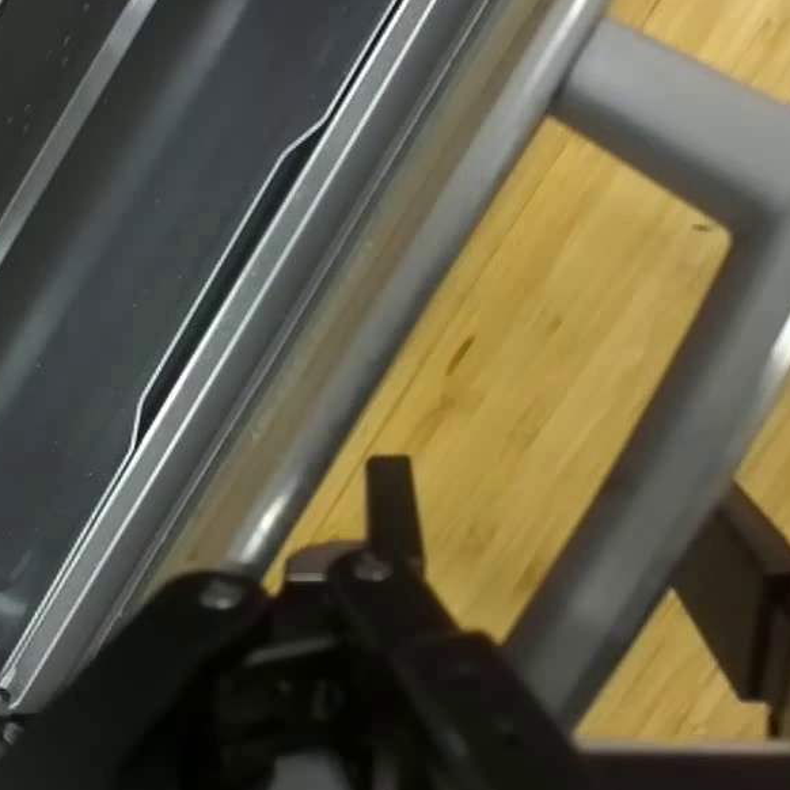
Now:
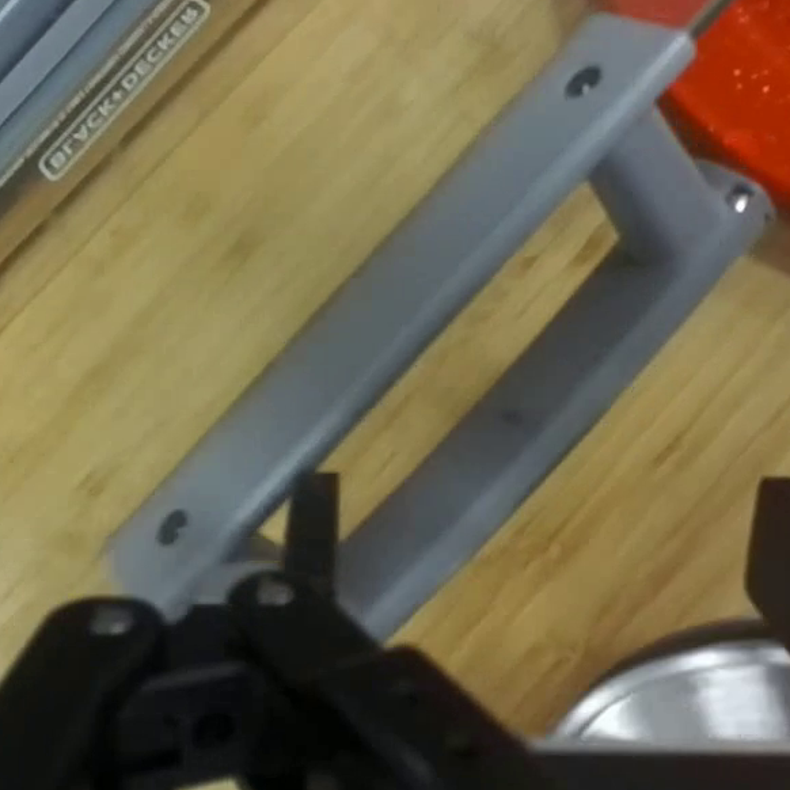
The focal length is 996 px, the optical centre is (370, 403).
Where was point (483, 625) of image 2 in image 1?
out of view
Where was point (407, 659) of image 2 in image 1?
on the gripper
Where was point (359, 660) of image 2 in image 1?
on the gripper
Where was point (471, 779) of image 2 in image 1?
on the gripper
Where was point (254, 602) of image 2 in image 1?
on the gripper
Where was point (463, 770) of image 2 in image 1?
on the gripper
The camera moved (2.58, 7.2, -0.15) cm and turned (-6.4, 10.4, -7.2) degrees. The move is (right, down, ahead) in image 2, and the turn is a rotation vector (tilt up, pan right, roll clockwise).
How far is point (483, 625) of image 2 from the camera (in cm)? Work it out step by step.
In image 1: out of view, so can't triangulate
Estimated depth ≈ 29.3 cm
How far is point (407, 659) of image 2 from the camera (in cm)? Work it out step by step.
In image 1: it moves with the camera, so can't triangulate
Estimated depth ≈ 10.0 cm
